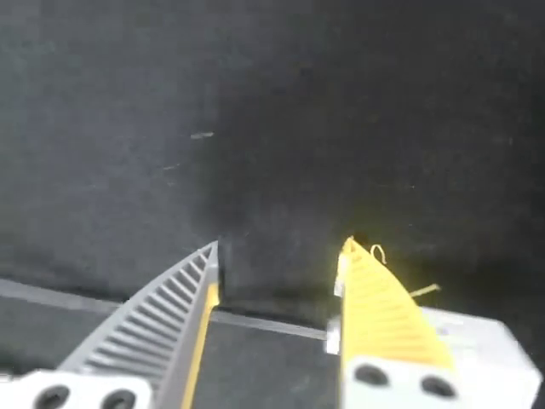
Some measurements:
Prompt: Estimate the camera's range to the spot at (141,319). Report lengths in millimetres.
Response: 91

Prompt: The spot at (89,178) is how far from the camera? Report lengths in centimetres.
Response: 13.0

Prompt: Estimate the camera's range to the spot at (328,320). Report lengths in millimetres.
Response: 137

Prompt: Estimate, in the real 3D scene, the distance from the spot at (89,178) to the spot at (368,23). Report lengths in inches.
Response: 4.0

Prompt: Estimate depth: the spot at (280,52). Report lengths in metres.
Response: 0.117

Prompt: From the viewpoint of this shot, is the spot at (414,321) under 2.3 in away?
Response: No

